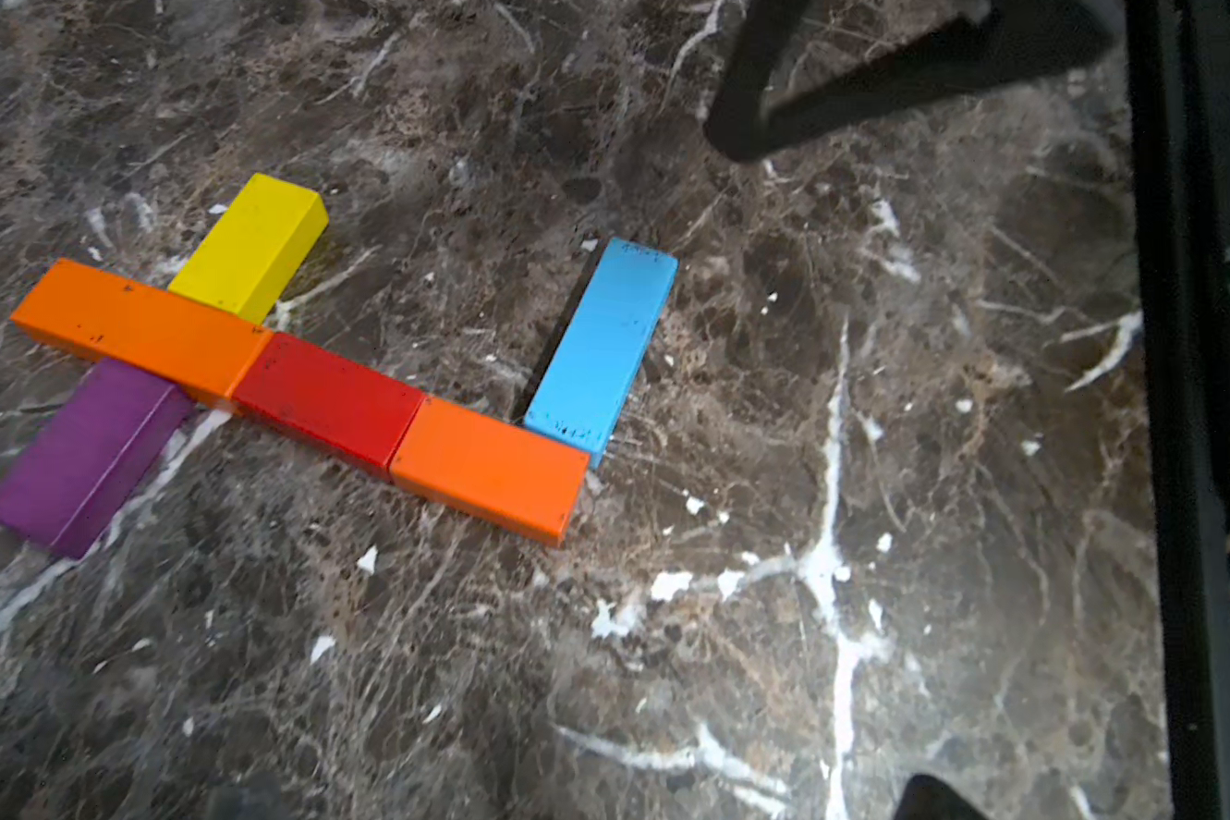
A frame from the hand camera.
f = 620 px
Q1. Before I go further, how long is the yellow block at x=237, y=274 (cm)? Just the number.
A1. 5.8

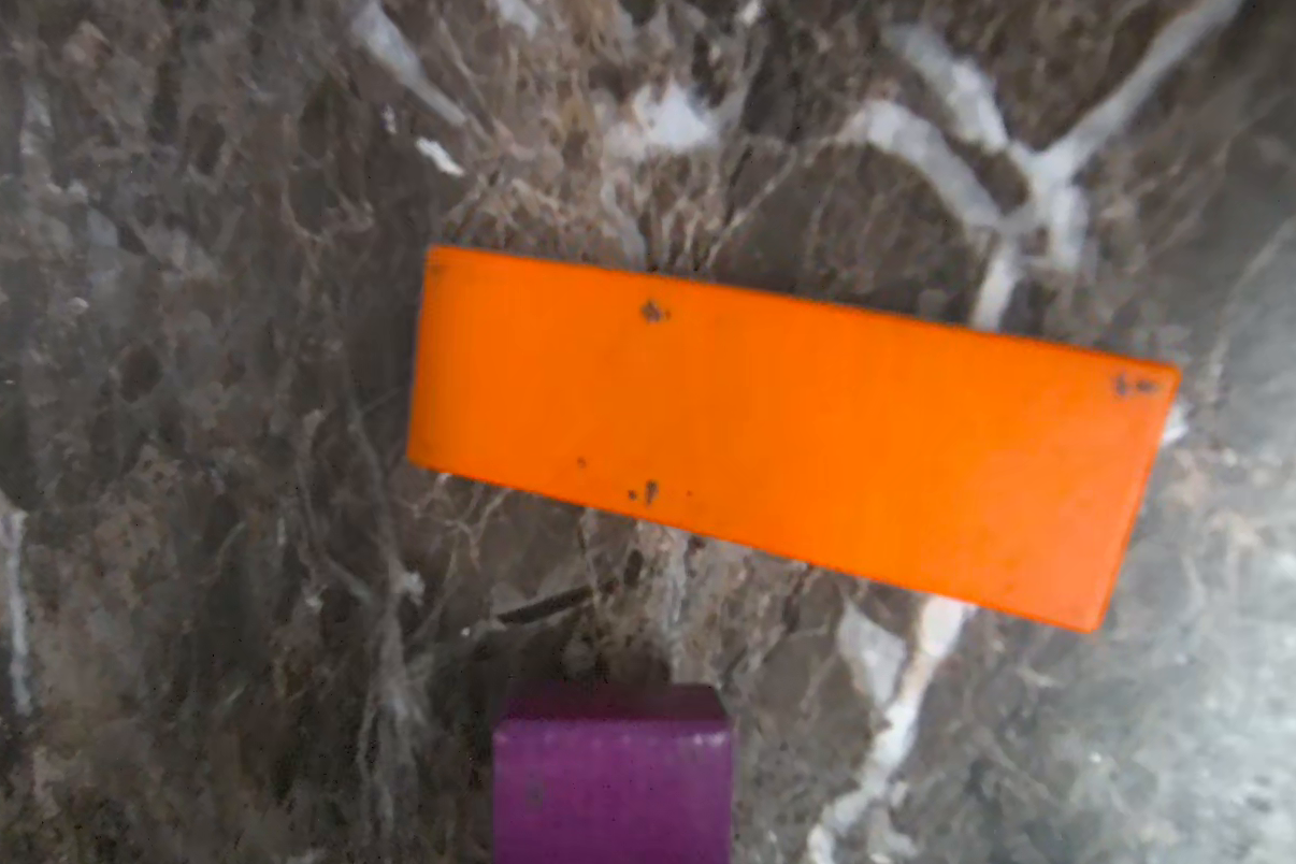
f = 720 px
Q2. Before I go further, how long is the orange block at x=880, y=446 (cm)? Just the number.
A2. 8.7

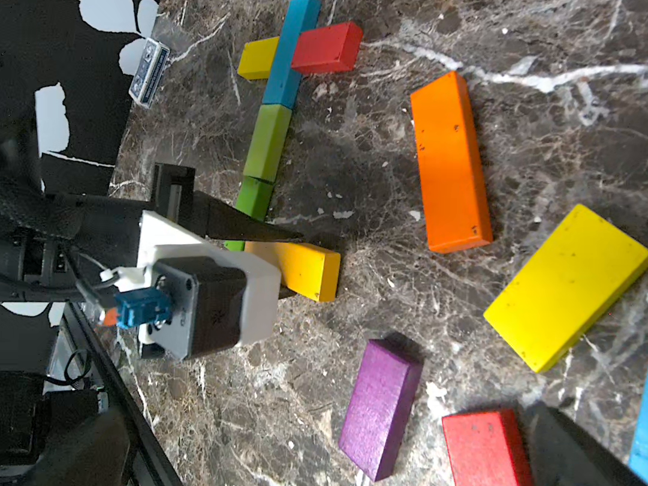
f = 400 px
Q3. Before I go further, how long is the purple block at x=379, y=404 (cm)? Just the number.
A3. 5.9

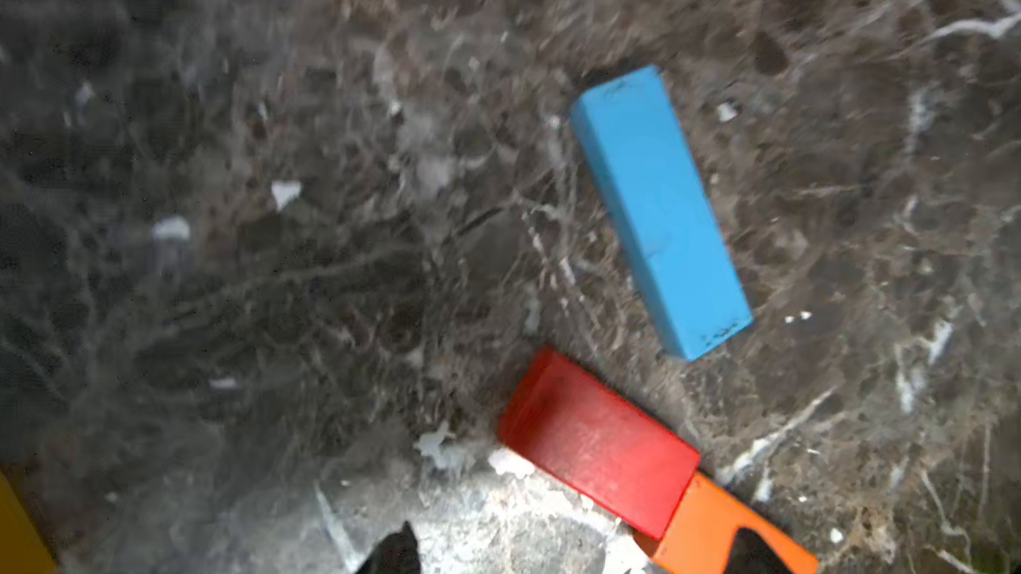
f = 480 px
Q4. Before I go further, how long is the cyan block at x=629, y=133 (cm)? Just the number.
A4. 8.6

